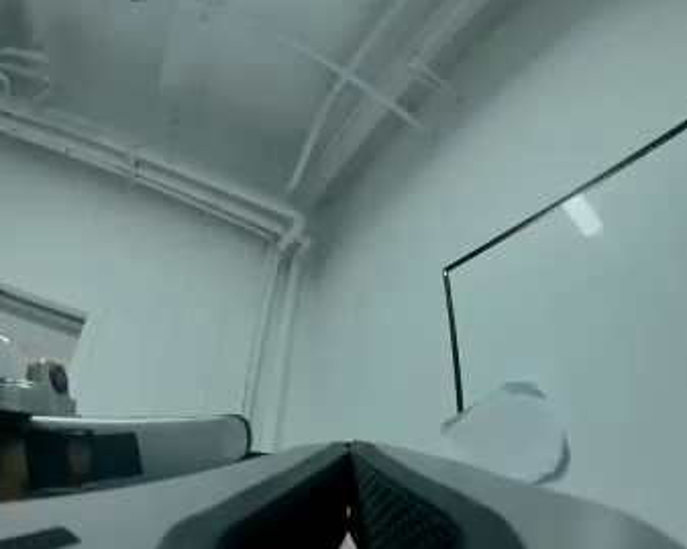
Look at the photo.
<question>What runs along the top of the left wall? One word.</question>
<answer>Pipes</answer>
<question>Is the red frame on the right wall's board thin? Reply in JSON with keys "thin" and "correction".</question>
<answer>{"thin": true, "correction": "The frame is black, not red."}</answer>
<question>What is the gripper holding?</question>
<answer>Nothing that can be seen</answer>
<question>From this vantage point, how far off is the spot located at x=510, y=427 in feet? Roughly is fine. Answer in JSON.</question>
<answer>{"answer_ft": 2}</answer>
